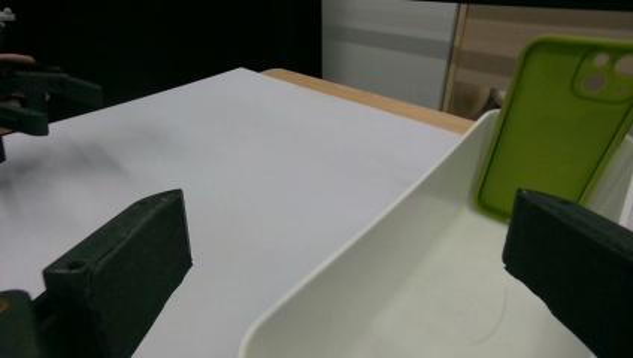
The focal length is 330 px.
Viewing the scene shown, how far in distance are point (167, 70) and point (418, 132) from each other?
2.953 ft

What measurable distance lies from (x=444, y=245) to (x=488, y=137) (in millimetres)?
98

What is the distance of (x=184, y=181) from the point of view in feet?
1.211

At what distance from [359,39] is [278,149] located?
147.3cm

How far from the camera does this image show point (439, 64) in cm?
146.6

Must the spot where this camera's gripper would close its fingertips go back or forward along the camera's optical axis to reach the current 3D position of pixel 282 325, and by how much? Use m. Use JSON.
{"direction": "forward", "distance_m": 0.019}

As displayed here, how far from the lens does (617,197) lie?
0.209 metres

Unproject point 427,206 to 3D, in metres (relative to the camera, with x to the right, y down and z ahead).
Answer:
(0.075, 0.019, 0.218)

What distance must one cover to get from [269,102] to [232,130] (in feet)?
0.369

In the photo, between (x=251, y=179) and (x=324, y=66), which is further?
(x=324, y=66)

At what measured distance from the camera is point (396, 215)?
0.590ft

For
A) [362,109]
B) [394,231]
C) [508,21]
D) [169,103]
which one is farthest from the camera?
[508,21]

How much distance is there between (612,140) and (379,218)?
0.603 feet

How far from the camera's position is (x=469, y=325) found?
0.698 feet

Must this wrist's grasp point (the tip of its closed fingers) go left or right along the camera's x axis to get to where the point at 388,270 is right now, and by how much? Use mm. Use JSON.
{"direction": "right", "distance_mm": 38}

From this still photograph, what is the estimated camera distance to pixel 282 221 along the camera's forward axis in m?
0.307

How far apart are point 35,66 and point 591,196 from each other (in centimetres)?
57.6

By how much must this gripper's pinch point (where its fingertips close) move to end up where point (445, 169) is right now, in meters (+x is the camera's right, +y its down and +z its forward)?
(0.079, -0.013, 0.106)

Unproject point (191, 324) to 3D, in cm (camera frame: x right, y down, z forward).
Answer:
(-8.6, 10.1, 22.3)

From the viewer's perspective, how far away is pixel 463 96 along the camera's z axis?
163.1 centimetres

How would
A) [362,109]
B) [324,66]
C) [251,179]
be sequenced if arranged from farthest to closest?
1. [324,66]
2. [362,109]
3. [251,179]

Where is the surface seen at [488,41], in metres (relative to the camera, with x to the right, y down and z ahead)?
(0.702, -0.558, 1.306)

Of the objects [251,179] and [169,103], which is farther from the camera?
[169,103]

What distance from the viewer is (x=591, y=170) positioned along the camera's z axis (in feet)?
0.776

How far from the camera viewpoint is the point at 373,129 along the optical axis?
45.4cm

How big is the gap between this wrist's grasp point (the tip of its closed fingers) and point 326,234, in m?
0.182

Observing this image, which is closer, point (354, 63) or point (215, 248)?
point (215, 248)
